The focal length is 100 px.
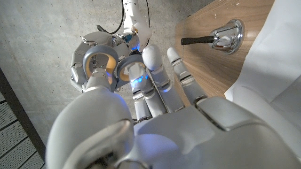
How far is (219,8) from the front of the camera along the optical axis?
0.30 m

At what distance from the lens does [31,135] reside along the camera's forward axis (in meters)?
1.12

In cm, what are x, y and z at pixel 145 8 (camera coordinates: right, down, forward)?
(-1.9, -53.2, 77.1)

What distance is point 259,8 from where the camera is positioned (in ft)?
0.64

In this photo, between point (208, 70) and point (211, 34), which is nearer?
point (211, 34)

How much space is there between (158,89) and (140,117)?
1.38 inches

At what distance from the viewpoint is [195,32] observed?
46.4 cm

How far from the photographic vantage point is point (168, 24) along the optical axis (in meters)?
0.81

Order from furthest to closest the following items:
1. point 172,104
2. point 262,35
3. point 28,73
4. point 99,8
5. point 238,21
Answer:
point 28,73
point 99,8
point 238,21
point 262,35
point 172,104

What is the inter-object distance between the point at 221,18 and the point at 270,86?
210 mm

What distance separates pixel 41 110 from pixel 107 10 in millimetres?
1124

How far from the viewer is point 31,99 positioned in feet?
3.39

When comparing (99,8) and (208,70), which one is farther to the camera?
(99,8)

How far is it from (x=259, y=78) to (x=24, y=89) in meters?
1.60

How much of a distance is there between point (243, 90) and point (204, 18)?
282mm

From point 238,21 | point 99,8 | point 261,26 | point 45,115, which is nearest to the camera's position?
point 261,26

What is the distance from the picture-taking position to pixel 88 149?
0.05 metres

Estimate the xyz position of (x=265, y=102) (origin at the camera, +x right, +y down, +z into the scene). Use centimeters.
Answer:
(20.7, 2.4, 18.4)

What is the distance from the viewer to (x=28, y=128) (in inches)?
43.33

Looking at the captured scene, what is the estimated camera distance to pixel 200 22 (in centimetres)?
41.4

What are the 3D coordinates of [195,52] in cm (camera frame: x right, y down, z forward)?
(21.4, -14.5, 47.4)

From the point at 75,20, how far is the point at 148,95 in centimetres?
99.6

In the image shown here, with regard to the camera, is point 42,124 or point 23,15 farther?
point 42,124
